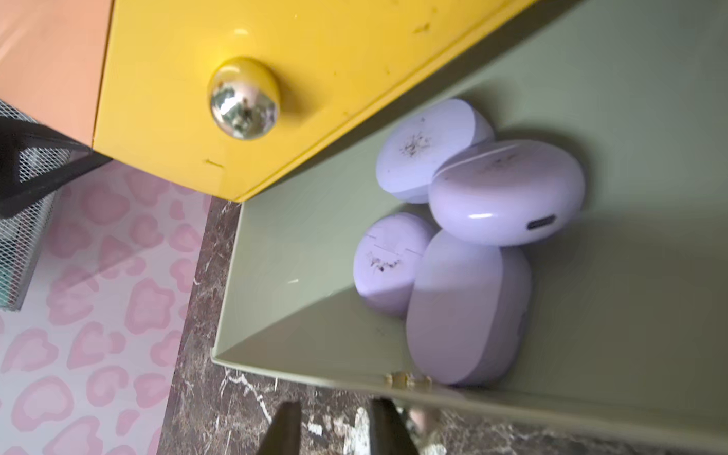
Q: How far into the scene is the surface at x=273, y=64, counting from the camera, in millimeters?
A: Depth: 98 millimeters.
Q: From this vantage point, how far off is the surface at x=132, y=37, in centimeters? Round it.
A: The surface at x=132, y=37 sits about 9 centimeters away.
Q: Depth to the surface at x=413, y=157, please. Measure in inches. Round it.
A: The camera is 6 inches from the surface at x=413, y=157.
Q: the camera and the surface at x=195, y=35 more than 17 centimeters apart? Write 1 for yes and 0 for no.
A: 0
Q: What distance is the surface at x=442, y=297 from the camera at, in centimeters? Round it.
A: The camera is 14 centimeters from the surface at x=442, y=297.
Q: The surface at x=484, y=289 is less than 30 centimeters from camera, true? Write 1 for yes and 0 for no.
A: 1
